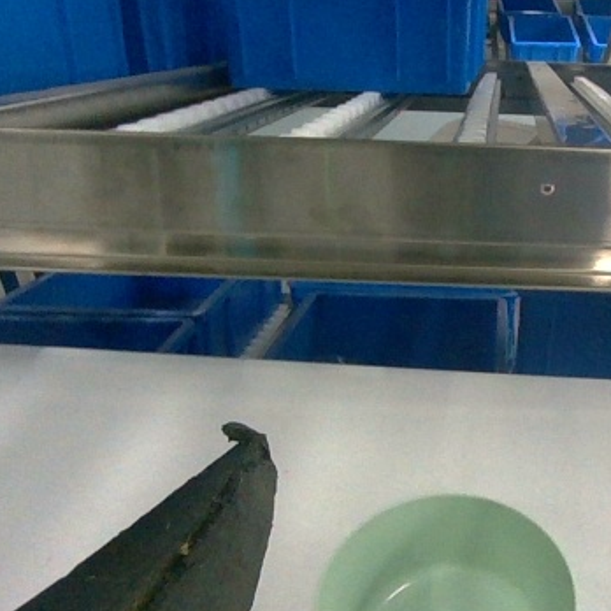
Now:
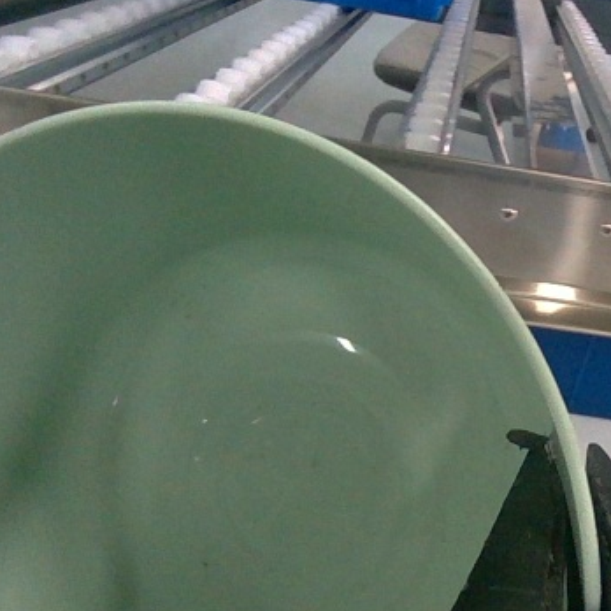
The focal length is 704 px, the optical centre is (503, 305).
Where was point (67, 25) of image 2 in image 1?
[165, 116]
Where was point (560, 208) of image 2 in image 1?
[590, 178]
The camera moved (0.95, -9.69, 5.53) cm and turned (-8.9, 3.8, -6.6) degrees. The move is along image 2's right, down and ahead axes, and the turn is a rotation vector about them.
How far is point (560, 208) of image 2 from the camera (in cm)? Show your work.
Match in image 1: (590, 178)
Lens distortion: small
With the camera's turn undone = (590, 178) rotated by (8.9, -3.8, 6.6) degrees = (566, 71)
Disparity in y = 71 - 208 = -137 px
Pixels from centre = 71 - 305 = -234 px
Depth = (focal length * move down - pixels from centre * move ahead) / disparity = (704 * (-9.69) - (-234) * 5.53) / (-137) = (-6821.76 - (-1294.02)) / (-137) = -5527.74 / (-137) = 40.3 cm
